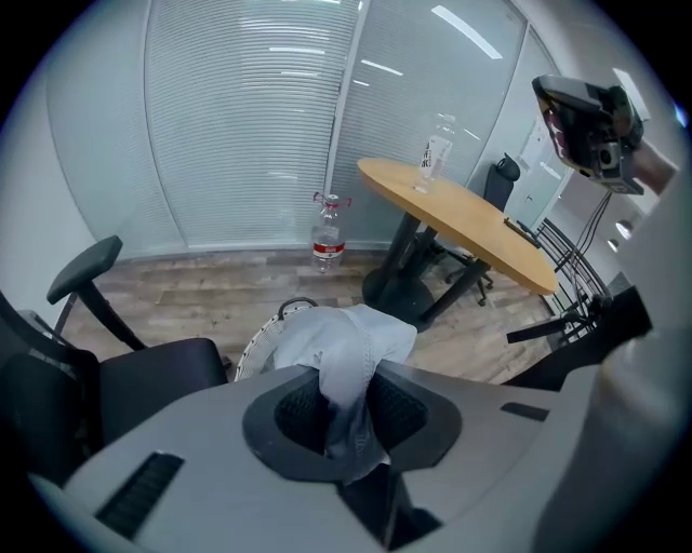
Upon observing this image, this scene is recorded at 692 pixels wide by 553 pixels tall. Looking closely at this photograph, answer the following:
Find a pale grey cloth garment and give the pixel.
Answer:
[343, 345]

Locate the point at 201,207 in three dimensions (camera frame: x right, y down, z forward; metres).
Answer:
(-0.955, -0.467, 0.825)

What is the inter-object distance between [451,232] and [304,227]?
3.407 feet

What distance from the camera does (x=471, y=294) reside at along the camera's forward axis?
1312 millimetres

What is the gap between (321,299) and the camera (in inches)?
39.63

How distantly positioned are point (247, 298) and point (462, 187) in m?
1.490

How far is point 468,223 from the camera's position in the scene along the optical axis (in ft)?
1.154

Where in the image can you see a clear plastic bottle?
(327, 241)

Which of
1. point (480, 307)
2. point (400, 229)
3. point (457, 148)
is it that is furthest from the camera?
point (480, 307)

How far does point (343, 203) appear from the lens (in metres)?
0.872

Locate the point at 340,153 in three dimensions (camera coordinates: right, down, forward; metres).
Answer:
(-0.034, -0.717, 0.808)

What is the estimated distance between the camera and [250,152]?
69.5 centimetres

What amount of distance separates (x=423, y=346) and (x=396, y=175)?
0.936m

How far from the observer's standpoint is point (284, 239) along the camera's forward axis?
3.906 feet

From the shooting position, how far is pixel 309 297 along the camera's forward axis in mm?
998

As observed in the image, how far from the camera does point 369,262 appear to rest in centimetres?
132.2

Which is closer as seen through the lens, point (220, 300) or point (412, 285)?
point (220, 300)

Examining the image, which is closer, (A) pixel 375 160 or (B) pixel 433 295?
(A) pixel 375 160

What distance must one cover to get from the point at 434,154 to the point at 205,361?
0.756 metres
